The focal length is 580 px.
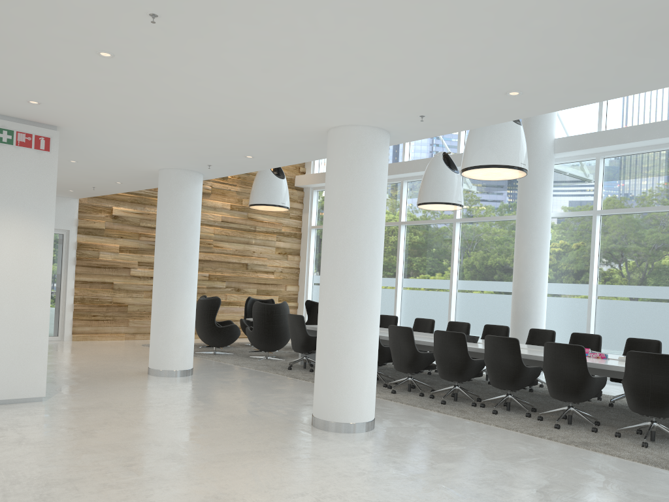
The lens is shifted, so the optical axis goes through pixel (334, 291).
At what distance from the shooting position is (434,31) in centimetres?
365

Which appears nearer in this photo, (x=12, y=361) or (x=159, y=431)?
(x=159, y=431)

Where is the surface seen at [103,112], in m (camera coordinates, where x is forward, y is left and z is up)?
(5.88, 2.34, 1.81)

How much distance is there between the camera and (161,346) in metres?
8.61

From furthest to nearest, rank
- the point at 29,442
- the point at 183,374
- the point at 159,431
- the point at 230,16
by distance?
1. the point at 183,374
2. the point at 159,431
3. the point at 29,442
4. the point at 230,16

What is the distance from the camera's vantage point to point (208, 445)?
5128 millimetres

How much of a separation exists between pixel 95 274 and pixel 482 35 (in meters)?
11.2

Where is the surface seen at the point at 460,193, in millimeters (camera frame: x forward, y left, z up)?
(10694, -2333, 1808)

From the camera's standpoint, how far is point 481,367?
768 cm

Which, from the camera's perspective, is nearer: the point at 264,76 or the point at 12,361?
the point at 264,76

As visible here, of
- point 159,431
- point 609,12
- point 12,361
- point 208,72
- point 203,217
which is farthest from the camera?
point 203,217

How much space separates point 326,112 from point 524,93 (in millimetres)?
1797

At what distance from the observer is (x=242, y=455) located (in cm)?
487

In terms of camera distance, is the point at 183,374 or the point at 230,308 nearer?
the point at 183,374

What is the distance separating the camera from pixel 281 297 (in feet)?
53.4

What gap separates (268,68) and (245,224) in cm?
1106

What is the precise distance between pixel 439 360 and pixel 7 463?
5.16 m

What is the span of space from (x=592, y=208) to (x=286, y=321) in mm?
6284

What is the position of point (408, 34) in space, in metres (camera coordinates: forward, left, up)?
(3.72, -0.48, 1.65)

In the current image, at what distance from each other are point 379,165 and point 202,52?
227cm

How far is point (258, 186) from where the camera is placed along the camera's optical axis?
39.7ft

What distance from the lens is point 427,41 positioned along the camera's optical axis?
3812mm

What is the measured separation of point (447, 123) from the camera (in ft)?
18.4
